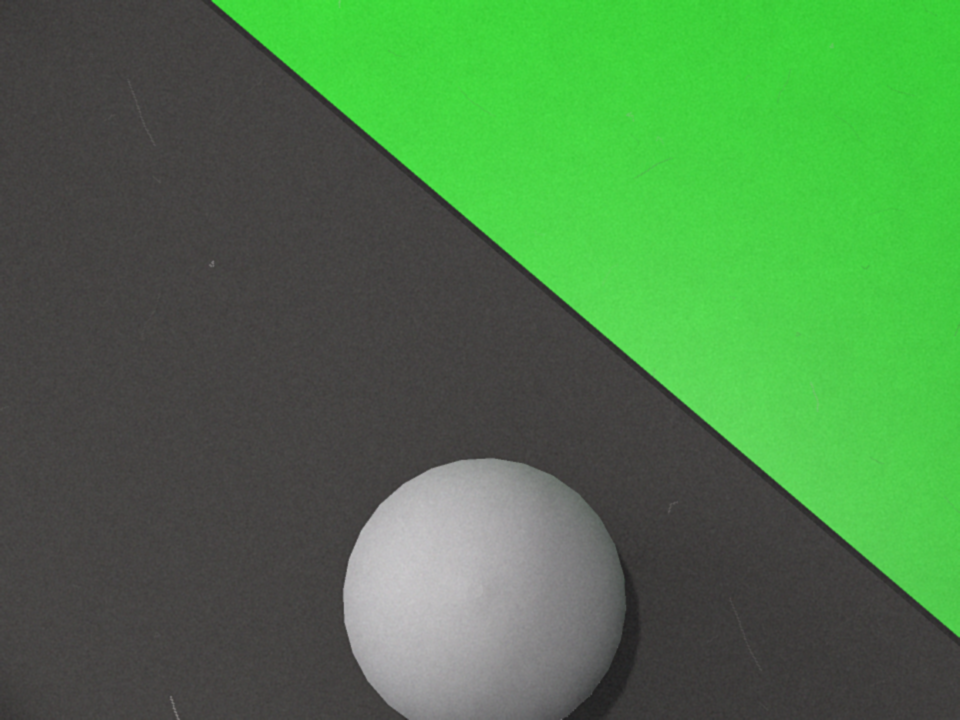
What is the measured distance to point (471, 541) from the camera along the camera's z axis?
643mm

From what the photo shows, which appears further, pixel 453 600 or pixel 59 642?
pixel 59 642

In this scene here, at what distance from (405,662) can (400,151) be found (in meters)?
1.07

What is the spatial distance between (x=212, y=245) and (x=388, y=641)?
13.2cm

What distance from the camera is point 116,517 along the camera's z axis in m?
0.72

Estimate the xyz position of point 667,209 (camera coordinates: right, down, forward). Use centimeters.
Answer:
(11.4, -9.1, 168.3)

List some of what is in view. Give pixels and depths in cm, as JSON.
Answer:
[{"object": "ball", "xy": [484, 595], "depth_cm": 63.9}]

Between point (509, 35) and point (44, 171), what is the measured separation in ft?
3.26

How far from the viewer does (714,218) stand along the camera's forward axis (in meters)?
1.68

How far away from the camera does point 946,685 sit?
27.42 inches

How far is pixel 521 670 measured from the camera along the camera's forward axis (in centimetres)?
64.3

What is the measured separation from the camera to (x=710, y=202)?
1682 mm

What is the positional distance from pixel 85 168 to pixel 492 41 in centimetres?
99.2

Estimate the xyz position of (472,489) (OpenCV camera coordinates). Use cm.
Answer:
(-0.2, 3.0, 65.3)

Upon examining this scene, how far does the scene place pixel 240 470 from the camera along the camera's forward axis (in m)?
0.72

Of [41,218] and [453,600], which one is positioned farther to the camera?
[41,218]

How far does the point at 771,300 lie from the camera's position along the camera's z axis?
65.78 inches
